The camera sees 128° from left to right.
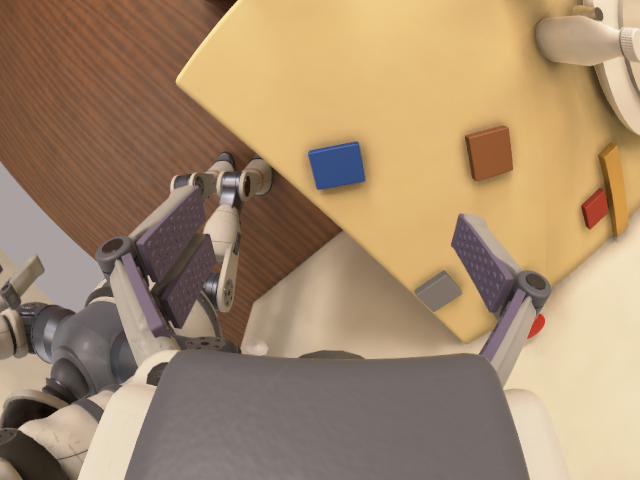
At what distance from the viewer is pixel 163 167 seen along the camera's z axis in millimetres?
1232

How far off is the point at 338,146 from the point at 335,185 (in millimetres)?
48

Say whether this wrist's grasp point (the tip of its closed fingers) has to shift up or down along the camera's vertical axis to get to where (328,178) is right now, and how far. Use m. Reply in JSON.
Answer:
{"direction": "up", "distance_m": 0.066}

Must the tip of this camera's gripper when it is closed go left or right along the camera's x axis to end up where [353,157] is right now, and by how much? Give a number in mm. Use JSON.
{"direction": "right", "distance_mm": 33}

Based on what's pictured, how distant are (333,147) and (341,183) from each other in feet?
0.15

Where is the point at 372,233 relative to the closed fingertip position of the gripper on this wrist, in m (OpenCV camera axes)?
(0.066, -0.003, 0.256)

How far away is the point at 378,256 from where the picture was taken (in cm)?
40.9

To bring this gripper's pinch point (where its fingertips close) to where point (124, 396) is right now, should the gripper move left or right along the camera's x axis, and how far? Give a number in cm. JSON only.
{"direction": "left", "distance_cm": 3.9}

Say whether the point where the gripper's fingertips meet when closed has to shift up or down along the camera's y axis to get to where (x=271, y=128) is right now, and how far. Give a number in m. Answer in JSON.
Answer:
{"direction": "up", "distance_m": 0.125}

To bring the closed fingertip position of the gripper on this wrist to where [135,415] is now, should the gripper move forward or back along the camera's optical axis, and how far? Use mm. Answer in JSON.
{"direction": "back", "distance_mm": 99}

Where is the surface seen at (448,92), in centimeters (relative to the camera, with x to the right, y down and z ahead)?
(14.9, -17.1, 28.0)

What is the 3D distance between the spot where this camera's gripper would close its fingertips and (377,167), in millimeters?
230

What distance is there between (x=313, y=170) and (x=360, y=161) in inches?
2.19

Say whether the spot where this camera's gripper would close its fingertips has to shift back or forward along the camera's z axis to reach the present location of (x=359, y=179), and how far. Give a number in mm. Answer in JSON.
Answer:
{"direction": "forward", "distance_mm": 200}

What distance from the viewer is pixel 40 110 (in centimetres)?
100.6

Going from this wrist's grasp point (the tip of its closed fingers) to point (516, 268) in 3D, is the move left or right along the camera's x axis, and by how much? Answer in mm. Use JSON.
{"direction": "right", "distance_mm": 68}

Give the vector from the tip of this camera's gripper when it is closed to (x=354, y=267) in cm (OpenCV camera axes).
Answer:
(12.6, 11.1, 95.5)

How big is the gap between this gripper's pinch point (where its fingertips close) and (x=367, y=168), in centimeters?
22.8

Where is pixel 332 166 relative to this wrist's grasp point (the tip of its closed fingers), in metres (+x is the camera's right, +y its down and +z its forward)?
(0.009, -0.079, 0.193)

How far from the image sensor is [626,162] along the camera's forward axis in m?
0.28
